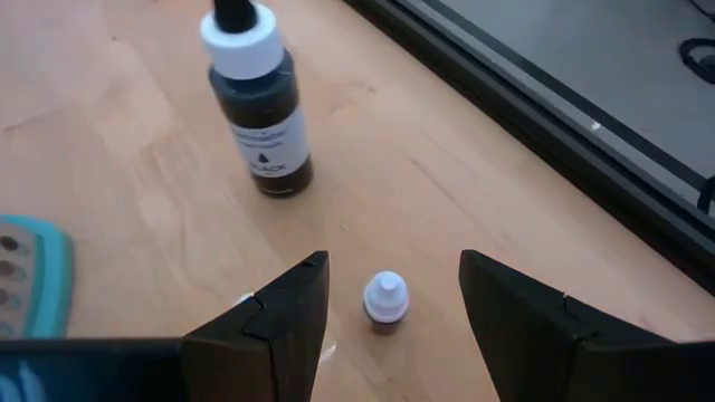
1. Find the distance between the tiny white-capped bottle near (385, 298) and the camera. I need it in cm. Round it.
About 15 cm
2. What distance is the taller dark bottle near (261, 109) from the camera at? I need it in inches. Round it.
About 6 in
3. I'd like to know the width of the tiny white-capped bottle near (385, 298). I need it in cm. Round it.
About 2 cm
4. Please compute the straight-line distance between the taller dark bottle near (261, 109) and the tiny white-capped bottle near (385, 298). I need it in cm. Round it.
About 9 cm
